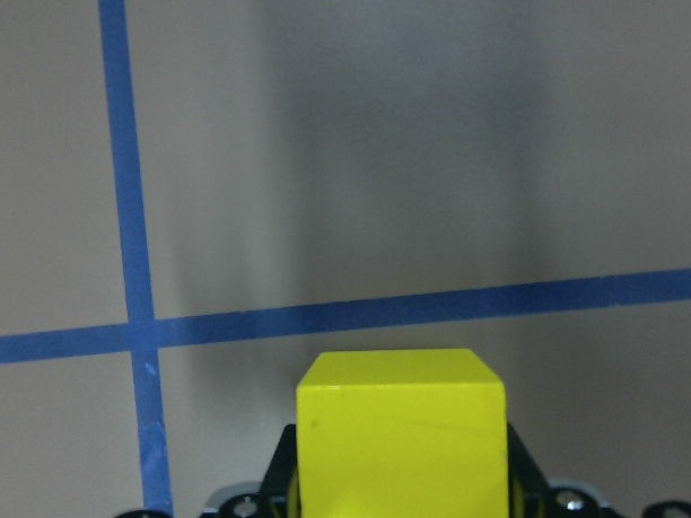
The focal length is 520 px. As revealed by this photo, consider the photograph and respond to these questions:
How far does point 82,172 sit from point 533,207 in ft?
0.51

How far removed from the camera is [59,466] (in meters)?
0.19

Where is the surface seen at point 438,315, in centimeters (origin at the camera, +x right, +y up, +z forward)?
(3.1, -1.9, 17.2)

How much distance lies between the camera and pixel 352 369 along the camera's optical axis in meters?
0.15

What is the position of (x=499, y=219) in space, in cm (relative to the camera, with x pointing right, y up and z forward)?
(5.0, 1.3, 17.1)

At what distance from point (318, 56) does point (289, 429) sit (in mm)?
122

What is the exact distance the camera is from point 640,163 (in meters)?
0.17

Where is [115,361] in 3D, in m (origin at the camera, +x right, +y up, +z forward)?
(-0.081, -0.036, 0.185)

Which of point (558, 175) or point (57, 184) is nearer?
point (558, 175)

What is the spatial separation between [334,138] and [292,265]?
0.149 ft

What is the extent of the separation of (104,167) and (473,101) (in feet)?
0.43

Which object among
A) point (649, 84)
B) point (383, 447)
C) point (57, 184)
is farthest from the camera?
point (57, 184)

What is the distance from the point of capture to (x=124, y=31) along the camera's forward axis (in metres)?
0.19

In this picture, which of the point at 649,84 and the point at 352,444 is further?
the point at 649,84

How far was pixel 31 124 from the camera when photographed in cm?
19.1

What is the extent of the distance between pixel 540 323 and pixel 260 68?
0.418 feet

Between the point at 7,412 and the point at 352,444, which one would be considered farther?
the point at 7,412

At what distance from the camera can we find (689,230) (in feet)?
0.54

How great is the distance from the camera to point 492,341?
0.17 metres

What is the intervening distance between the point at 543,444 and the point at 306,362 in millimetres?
82

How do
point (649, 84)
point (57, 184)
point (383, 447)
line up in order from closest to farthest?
point (383, 447) → point (649, 84) → point (57, 184)

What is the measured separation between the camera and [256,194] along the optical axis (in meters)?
0.18

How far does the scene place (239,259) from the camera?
7.12 inches
